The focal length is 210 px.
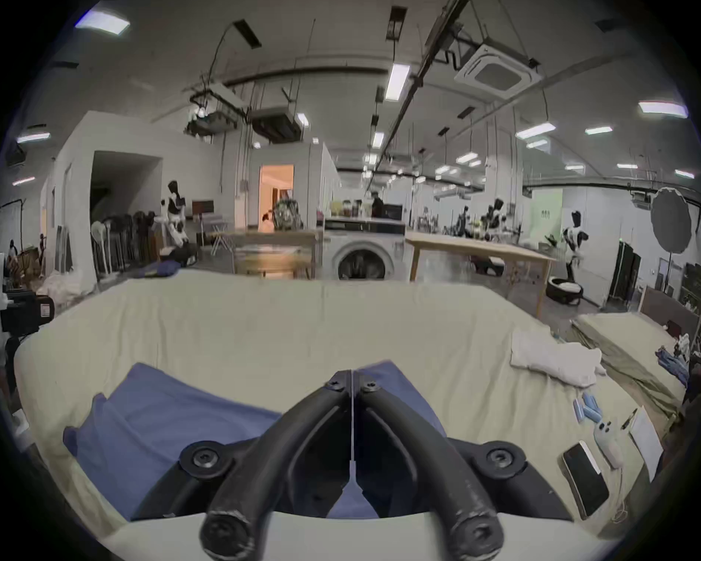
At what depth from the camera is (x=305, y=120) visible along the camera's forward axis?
625.5 cm

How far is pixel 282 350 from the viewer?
18.40 inches

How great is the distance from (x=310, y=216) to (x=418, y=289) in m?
5.781

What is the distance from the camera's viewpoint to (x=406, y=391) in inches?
14.02

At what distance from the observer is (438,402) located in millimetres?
333

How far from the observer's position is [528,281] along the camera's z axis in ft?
11.206

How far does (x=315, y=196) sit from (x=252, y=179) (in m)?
2.161

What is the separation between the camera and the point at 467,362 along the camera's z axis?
436mm

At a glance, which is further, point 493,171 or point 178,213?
point 493,171

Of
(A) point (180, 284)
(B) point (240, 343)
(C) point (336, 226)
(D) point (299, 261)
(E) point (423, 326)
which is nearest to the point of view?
(B) point (240, 343)

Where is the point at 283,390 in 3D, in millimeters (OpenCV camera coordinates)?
(-127, 209, 354)

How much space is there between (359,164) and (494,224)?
18.169 feet

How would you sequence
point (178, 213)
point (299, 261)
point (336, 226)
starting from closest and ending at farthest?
point (336, 226)
point (299, 261)
point (178, 213)

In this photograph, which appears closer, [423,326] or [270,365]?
[270,365]

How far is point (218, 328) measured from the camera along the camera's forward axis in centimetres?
51.3

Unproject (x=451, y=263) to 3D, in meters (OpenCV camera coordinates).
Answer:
(2.501, -0.415, 4.813)

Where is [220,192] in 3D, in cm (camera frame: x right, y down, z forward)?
(-382.2, -258.3, 507.5)

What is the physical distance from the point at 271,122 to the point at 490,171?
21.361ft

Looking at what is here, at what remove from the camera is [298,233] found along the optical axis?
1559 mm

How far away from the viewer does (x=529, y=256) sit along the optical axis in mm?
1448

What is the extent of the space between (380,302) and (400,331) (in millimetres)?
192

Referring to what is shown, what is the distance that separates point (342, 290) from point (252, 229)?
135.7 centimetres

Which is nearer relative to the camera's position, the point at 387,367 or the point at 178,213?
the point at 387,367
